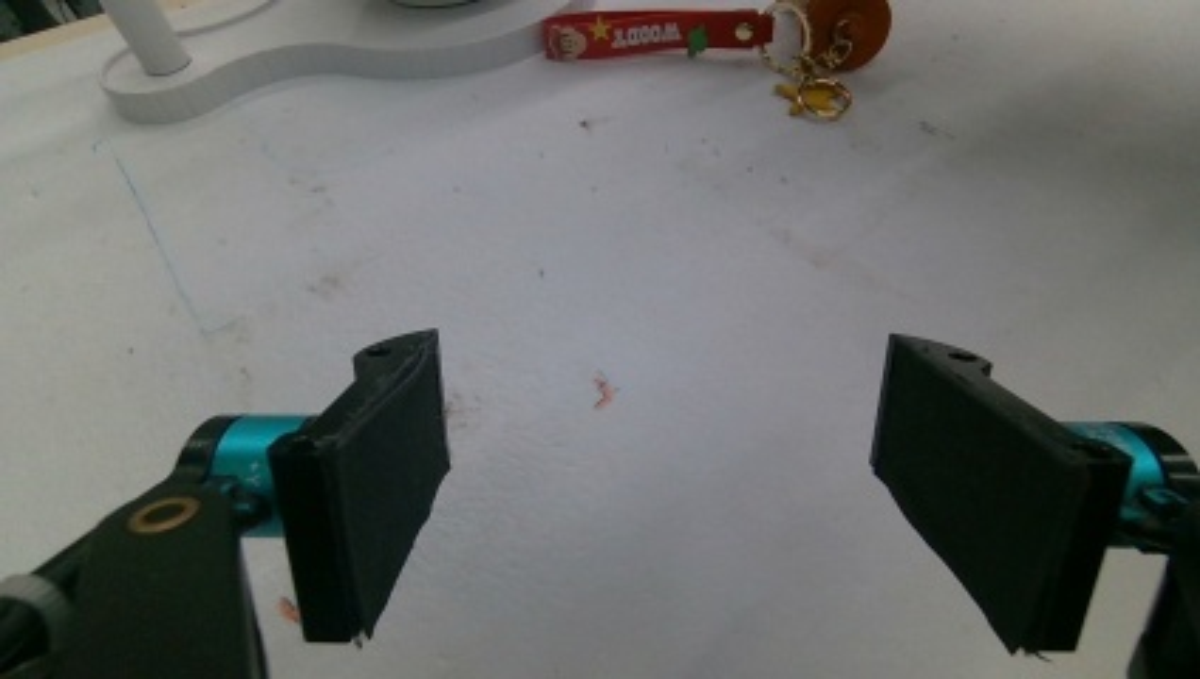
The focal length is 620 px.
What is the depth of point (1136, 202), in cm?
23.2
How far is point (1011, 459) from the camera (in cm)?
7.3
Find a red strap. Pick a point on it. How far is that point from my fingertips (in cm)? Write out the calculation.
Where the fingertips would meet: at (652, 380), depth ≈ 11.4 cm
Red strap: at (592, 35), depth ≈ 29.5 cm
Ahead = object depth - fingertip depth = 29.5 - 11.4 = 18.1 cm
Right of the fingertips ≈ -1.3 cm
Down from the fingertips ≈ -15.4 cm
Straight-line distance = √(ahead² + right² + down²) = √(18.1² + (-1.3)² + (-15.4)²) = 23.8 cm
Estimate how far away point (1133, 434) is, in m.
0.076
